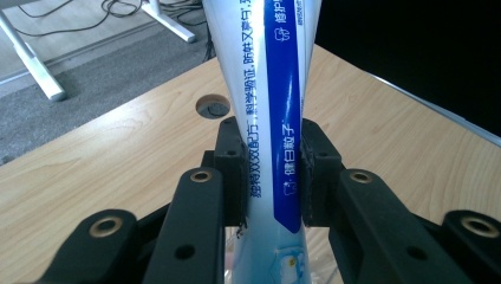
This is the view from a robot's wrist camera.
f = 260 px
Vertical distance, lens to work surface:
10.4 inches
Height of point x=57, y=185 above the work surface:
0.0 inches
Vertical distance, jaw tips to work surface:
6.9 inches
